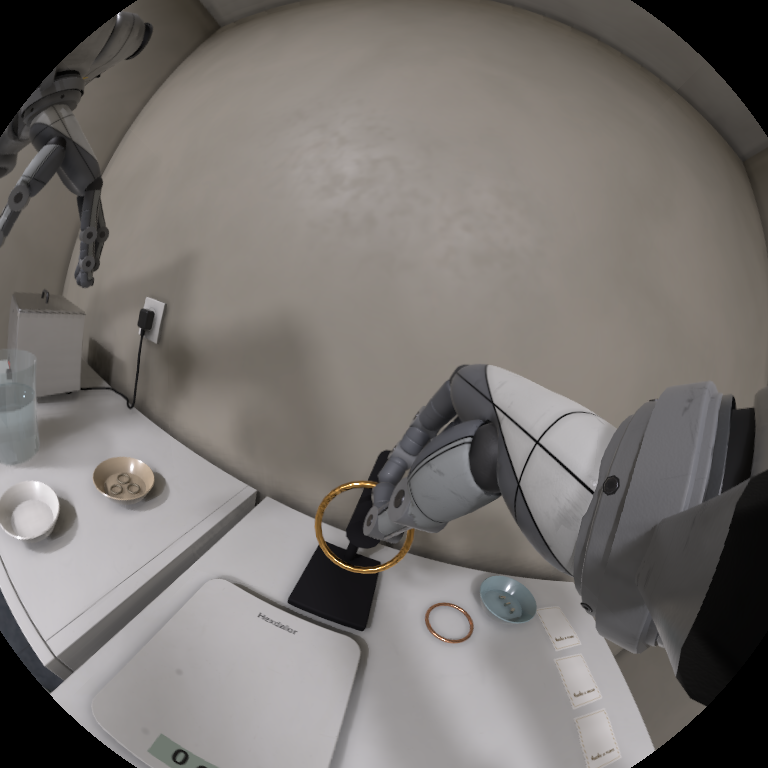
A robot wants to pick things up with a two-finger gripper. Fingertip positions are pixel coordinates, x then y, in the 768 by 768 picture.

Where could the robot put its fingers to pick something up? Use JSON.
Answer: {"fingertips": [[105, 506], [153, 503]]}

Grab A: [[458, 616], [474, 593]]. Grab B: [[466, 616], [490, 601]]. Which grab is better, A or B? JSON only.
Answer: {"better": "B", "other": "misses"}

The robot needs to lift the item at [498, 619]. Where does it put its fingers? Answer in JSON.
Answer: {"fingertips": [[466, 602], [507, 635]]}

